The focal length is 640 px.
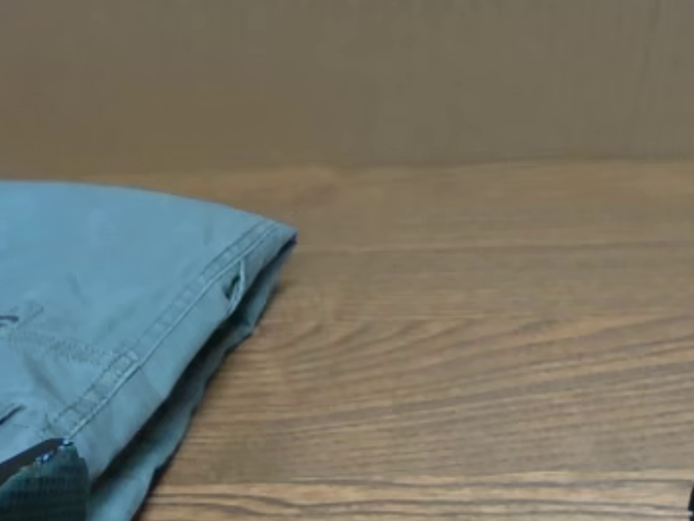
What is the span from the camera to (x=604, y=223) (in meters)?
0.489

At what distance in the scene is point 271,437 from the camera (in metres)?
0.329

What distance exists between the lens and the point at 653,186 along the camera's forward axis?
541mm

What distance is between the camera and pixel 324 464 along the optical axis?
1.020 feet

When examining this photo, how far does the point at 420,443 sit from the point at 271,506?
78 mm

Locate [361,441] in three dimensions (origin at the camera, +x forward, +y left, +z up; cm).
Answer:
(32.2, -0.8, -9.0)

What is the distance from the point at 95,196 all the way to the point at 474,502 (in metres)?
0.298

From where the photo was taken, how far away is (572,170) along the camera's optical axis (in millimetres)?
580

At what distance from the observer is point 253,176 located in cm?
61.0

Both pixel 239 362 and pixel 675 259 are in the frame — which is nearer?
pixel 239 362

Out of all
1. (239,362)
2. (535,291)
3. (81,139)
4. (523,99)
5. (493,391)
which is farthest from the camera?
(81,139)

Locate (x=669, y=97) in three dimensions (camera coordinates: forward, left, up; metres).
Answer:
(0.558, -0.294, 0.148)

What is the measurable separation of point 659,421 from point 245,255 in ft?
0.785

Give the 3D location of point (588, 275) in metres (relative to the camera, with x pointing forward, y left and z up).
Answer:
(0.432, -0.167, -0.010)

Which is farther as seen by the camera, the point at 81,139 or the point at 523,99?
the point at 81,139

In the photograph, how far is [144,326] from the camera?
31.2 centimetres

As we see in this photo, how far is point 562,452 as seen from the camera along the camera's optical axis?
0.304 metres

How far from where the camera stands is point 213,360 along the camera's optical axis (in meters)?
0.365

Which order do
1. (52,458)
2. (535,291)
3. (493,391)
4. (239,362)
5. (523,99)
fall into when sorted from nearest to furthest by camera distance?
(52,458) < (493,391) < (239,362) < (535,291) < (523,99)

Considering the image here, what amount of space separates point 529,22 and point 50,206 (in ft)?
1.297

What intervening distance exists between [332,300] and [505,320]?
114 millimetres

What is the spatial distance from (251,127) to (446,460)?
38.8 centimetres

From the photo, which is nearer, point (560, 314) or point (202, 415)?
point (202, 415)
